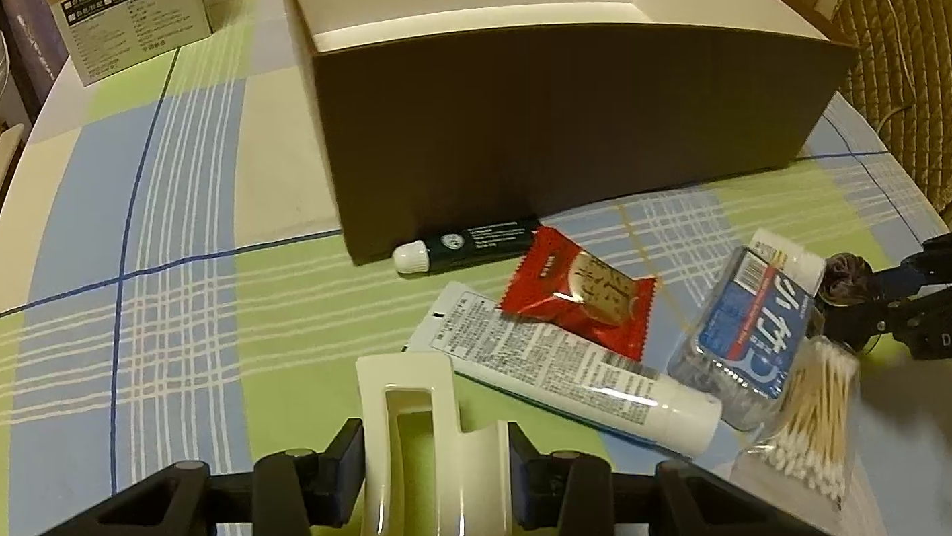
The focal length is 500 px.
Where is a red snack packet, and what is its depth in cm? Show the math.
Location: (565, 286)
Opposite edges: (570, 331), (597, 258)
Span in the image = sqrt((597 - 570)^2 + (331 - 258)^2) = 78 px
Actual span ≈ 3.5 cm
Depth = focal length * actual span / span in the image = 500 * 3.5 / 78 = 22.4 cm
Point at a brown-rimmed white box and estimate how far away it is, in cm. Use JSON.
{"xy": [501, 53], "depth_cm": 16.6}
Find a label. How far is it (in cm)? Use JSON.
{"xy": [755, 326], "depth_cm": 20.0}
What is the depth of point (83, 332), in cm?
22.6
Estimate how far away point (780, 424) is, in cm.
18.9
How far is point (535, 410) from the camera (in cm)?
21.2
